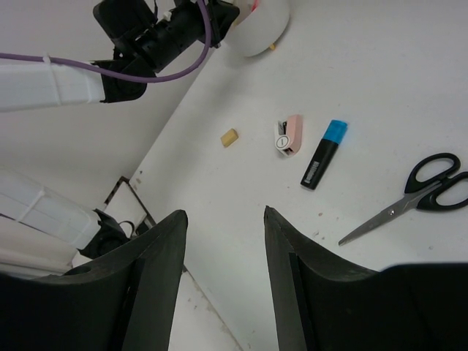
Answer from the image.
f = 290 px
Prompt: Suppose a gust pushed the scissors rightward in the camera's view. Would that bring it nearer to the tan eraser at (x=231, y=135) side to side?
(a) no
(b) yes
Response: (a) no

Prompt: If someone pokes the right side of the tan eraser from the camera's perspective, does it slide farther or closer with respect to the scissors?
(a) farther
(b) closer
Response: (a) farther

